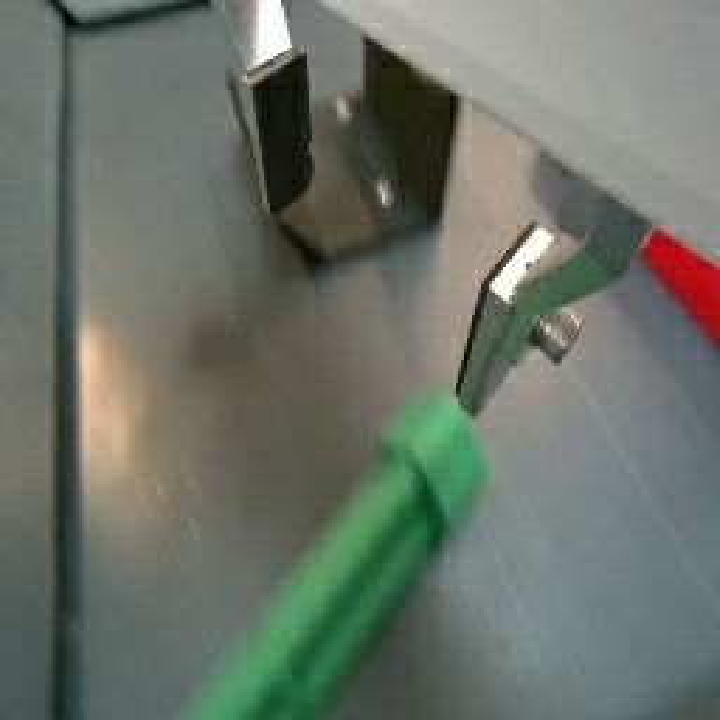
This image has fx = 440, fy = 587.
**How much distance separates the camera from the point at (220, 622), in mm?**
Maybe 177 millimetres.

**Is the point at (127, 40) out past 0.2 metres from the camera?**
yes

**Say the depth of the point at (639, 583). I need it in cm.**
Somewhere near 18 centimetres.

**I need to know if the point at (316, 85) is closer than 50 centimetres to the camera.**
yes

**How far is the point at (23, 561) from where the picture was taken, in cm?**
17 centimetres, roughly.

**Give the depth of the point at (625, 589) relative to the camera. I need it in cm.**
Roughly 18 centimetres.

